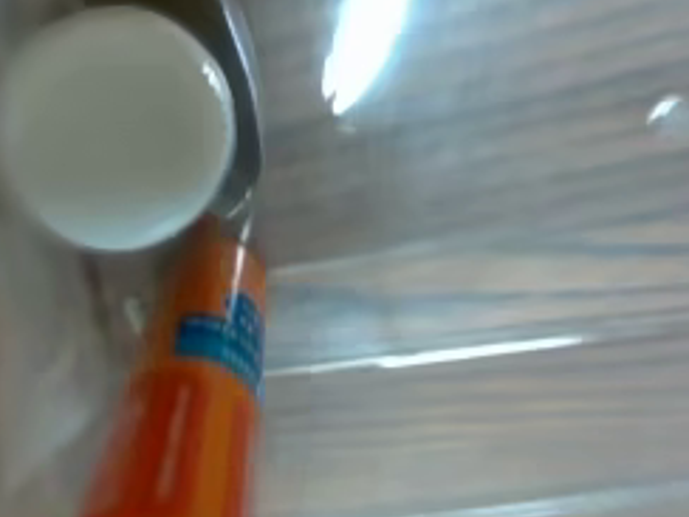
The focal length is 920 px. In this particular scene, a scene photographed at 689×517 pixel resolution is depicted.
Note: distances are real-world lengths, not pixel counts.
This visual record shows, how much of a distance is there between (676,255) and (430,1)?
0.092 m

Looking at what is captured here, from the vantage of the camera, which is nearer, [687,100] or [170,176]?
[170,176]

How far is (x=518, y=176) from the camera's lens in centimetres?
23.8

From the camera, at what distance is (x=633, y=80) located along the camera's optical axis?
9.22 inches

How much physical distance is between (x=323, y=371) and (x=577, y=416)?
7.1 centimetres

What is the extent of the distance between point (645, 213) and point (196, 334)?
0.129 meters

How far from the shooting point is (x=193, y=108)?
4.38 inches

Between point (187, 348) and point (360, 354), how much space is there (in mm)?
87

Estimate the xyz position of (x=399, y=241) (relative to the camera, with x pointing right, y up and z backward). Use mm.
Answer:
(13, 4, -240)

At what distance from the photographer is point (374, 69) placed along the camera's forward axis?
226 millimetres

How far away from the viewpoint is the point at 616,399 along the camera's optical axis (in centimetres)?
25.9

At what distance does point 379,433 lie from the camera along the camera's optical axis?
25.5cm

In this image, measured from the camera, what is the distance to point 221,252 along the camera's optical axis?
214 millimetres

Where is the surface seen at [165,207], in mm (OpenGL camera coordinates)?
(-23, 6, -114)

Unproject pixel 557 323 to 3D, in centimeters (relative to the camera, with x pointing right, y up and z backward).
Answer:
(5.5, -1.7, -25.1)

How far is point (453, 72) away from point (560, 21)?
28 millimetres

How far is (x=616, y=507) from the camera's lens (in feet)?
0.883

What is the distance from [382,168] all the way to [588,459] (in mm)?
101

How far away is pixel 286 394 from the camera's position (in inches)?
9.79

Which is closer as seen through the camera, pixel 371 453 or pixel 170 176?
pixel 170 176

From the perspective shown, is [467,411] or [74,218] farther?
[467,411]
